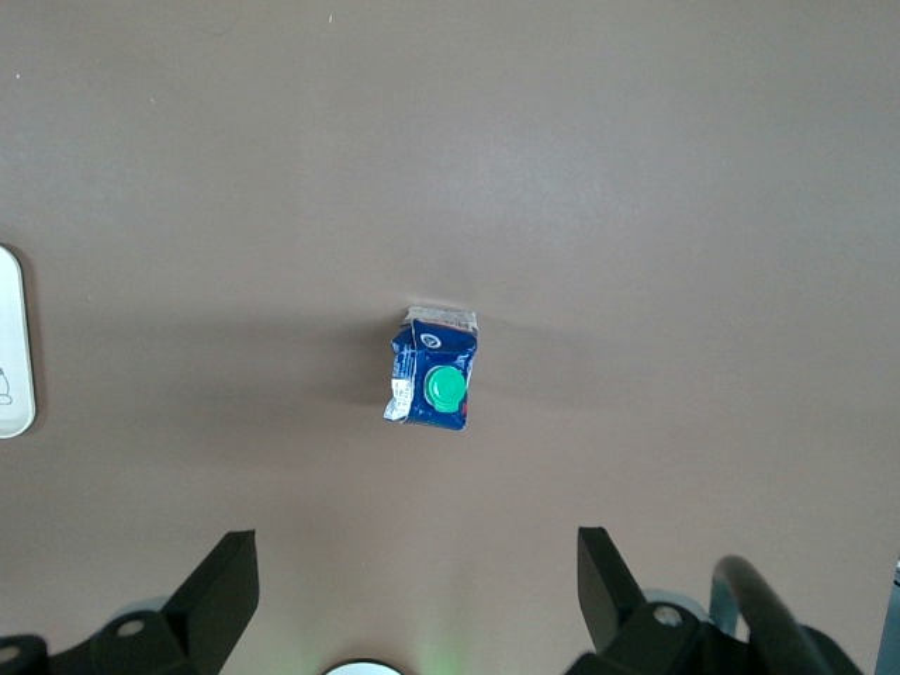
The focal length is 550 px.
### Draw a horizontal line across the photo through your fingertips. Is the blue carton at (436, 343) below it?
no

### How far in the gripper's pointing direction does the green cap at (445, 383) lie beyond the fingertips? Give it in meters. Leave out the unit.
0.26

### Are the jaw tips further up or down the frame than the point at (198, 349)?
down

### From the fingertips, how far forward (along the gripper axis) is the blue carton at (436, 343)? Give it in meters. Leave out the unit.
0.28

